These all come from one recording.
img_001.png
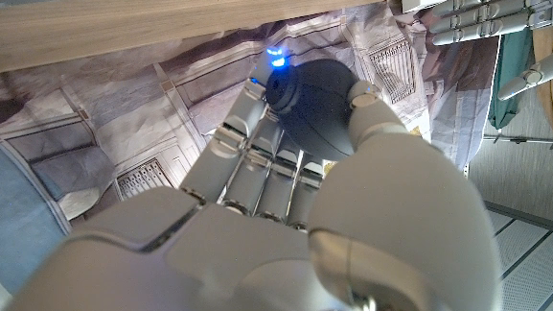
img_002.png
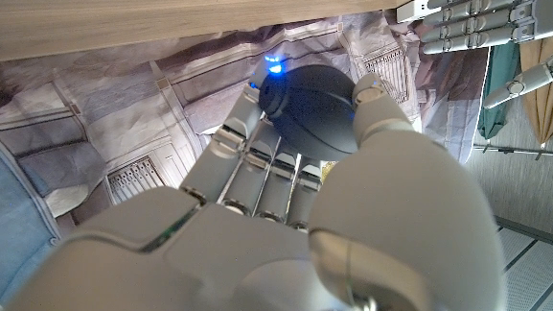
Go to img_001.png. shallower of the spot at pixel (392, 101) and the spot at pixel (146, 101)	the spot at pixel (146, 101)
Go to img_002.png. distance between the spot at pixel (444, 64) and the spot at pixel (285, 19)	749 mm
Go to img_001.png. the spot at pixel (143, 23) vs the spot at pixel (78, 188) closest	the spot at pixel (143, 23)
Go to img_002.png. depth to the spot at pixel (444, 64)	890 mm
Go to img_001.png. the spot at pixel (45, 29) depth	345 mm
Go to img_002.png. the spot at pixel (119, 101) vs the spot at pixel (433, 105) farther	the spot at pixel (433, 105)
